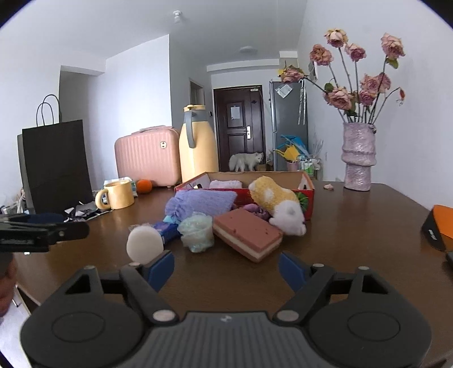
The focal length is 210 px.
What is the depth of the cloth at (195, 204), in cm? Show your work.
True size ≈ 14.2 cm
Endpoints: (165, 207), (233, 201)
Size in pixels = sqrt((233 - 165)^2 + (207 - 201)^2) = 68 px
Distance = focal length * true size / size in pixels = 210 * 14.2 / 68 = 43.9 cm
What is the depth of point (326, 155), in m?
1.92
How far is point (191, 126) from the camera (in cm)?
64.4
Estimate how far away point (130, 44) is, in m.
2.40
